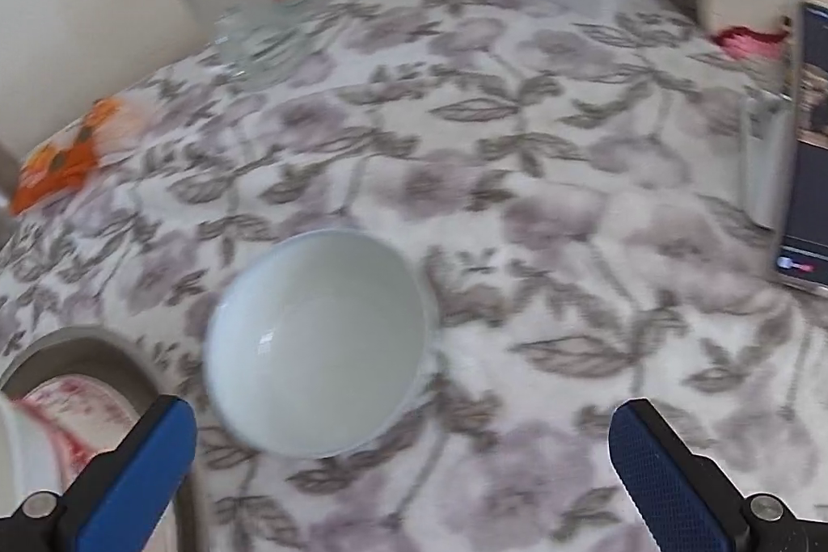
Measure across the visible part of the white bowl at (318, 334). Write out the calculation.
True size ≈ 11.7 cm
Edges: (228, 428), (409, 265)
Apparent size = √((409 - 228)² + (428 - 265)²) = 244 px
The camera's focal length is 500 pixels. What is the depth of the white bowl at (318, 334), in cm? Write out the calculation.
Depth = focal length · true size / apparent size = 500 · 11.7 / 244 = 24.0 cm
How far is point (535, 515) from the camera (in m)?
0.208
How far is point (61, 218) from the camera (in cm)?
41.4
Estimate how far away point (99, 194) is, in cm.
40.8
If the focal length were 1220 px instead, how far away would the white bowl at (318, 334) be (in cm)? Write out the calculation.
Depth = focal length · true size / apparent size = 1220 · 11.7 / 244 = 58.5 cm
